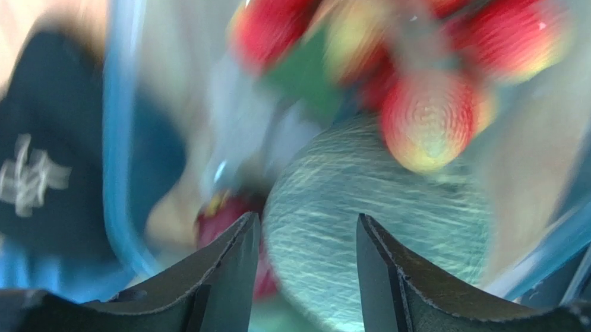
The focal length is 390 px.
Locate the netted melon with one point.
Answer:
[388, 224]

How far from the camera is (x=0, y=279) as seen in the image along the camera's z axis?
37.7 cm

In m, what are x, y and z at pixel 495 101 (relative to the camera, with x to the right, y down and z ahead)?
(0.121, -0.039, 0.229)

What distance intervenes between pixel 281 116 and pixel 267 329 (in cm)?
17.5

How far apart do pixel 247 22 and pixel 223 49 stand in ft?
0.315

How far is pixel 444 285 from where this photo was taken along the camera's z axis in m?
0.080

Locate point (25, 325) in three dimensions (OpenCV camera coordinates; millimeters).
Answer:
(-22, 13, 32)

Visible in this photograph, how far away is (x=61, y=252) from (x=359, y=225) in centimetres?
32.3

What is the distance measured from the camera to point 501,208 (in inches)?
10.42

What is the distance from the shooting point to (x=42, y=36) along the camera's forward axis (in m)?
0.312

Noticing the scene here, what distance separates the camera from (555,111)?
220 mm

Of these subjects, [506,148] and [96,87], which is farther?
[96,87]

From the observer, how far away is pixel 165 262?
1.295 ft

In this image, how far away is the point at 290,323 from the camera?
12.75 inches

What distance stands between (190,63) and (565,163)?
265 millimetres

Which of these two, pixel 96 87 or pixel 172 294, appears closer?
pixel 172 294

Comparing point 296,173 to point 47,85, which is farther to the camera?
point 47,85

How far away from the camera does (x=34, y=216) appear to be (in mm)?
324
